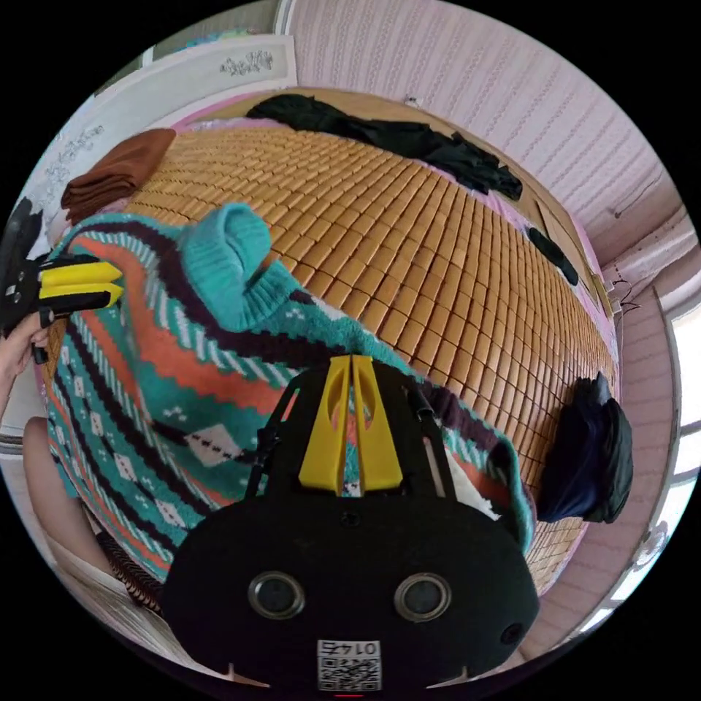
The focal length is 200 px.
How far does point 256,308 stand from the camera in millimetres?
190

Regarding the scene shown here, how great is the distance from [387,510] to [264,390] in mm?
161

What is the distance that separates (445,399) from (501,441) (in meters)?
0.105

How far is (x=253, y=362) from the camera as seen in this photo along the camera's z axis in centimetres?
18.3

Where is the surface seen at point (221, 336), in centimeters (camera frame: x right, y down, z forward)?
(-13.1, -2.0, 18.3)

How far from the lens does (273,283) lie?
19.9 cm

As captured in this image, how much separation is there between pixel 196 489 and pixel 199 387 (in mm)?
102

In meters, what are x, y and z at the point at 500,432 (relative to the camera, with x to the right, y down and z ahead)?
(0.187, 0.095, 0.204)

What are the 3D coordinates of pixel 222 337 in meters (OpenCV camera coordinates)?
(-0.129, -0.018, 0.182)

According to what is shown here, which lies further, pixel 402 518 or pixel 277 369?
pixel 277 369

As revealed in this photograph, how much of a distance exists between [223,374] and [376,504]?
0.184 m

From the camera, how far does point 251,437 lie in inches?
6.48

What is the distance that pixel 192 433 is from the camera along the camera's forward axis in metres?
0.154

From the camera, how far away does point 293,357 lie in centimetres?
18.9

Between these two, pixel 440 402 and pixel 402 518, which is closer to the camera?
pixel 402 518

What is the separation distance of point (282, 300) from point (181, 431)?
0.168m

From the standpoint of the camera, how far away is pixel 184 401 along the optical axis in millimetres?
160

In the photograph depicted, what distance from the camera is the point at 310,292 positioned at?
0.213 metres

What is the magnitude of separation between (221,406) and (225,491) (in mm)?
82

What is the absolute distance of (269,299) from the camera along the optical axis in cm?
19.4
